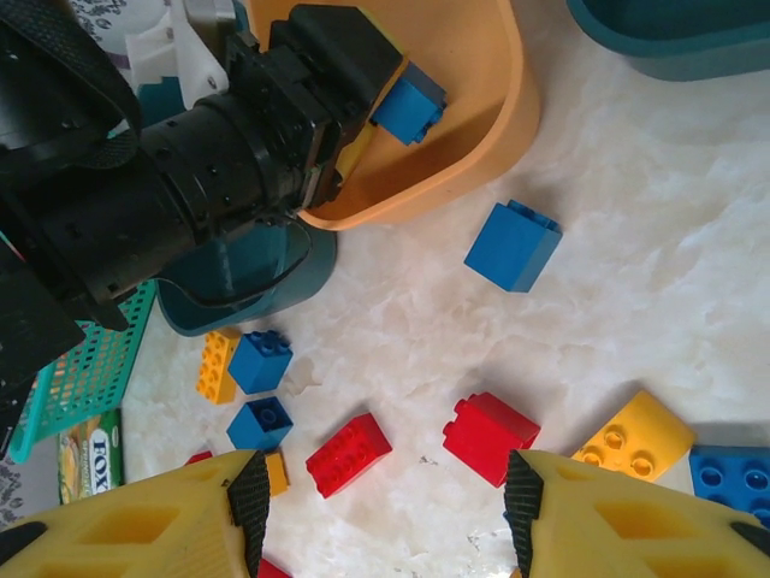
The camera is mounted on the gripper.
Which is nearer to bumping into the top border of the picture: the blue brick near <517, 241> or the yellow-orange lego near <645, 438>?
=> The blue brick
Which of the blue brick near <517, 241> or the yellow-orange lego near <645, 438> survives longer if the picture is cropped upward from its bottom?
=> The blue brick
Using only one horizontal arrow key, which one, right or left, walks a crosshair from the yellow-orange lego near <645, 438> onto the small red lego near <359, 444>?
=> Left
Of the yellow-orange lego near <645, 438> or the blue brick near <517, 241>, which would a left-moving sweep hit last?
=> The blue brick
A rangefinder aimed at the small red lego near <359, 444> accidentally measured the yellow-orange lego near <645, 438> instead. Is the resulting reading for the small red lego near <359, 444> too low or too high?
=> Too low
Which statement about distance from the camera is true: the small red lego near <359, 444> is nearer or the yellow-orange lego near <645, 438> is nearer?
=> The yellow-orange lego is nearer
